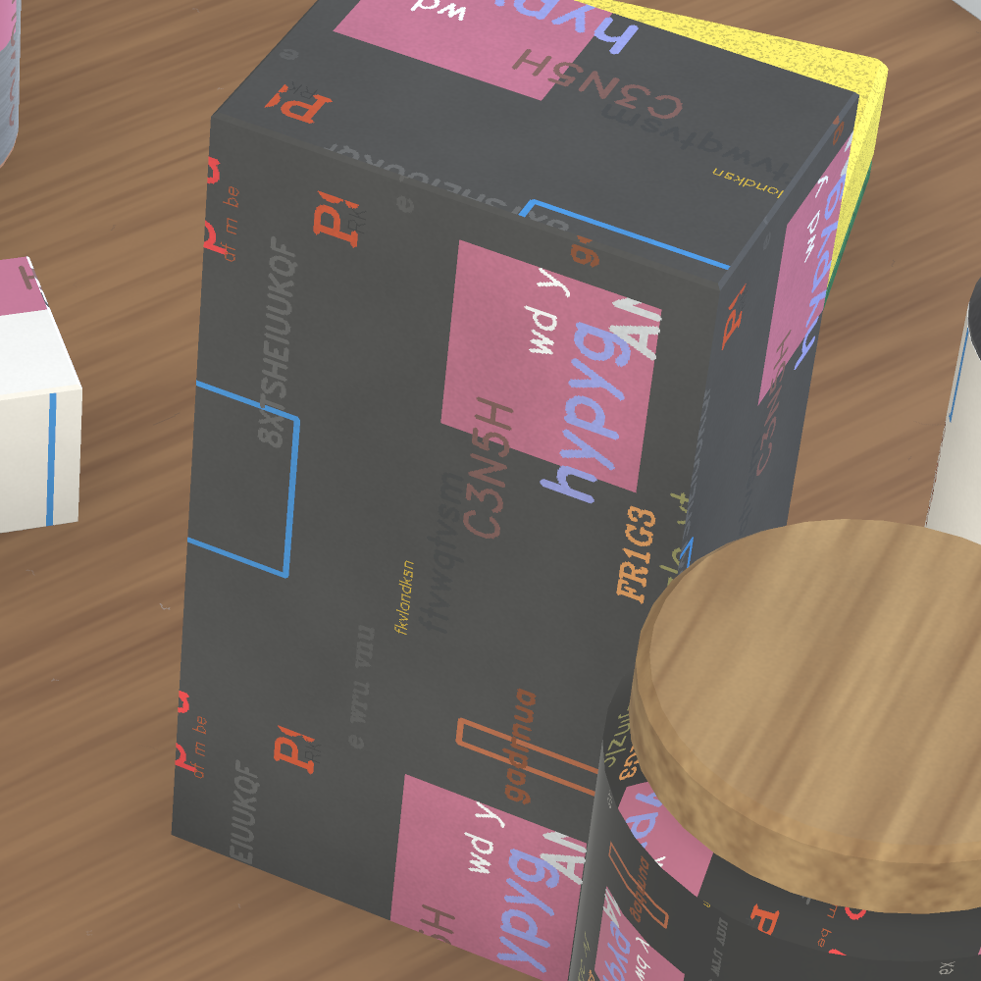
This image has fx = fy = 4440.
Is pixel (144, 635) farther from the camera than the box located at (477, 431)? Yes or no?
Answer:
yes
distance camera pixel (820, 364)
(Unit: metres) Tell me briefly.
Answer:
It's about 1.007 m away.
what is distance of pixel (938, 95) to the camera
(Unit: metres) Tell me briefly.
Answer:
About 1.092 m.
